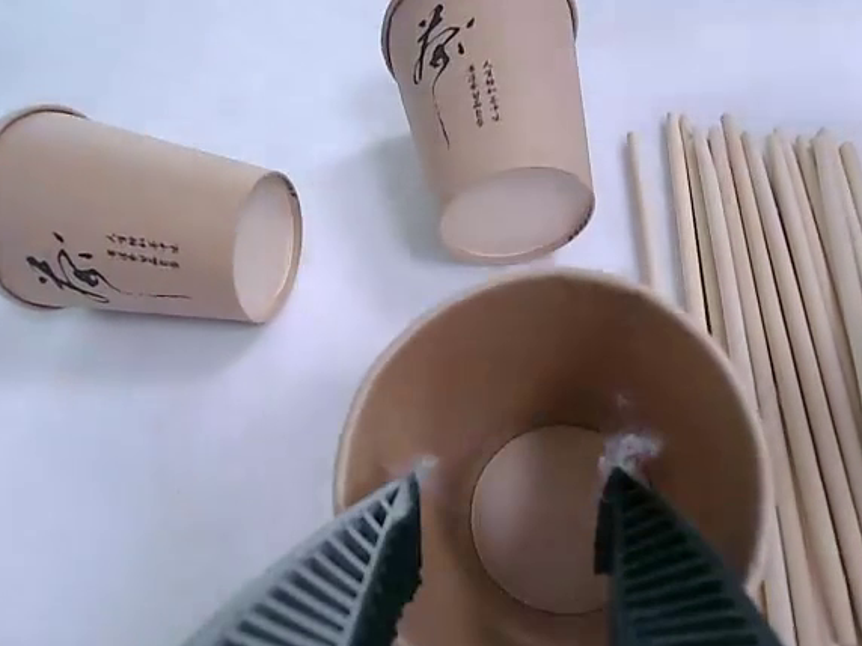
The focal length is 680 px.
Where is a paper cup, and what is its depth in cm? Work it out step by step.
Location: (101, 217)
Opposite edges: (131, 310), (142, 136)
Apparent span = sqrt((142 - 131)^2 + (310 - 136)^2) = 174 px
Actual span ≈ 5.8 cm
Distance from the camera = focal length * actual span / apparent span = 680 * 5.8 / 174 = 22.7 cm
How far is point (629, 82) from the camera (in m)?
0.288
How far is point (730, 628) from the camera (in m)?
0.087
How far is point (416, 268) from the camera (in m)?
0.256
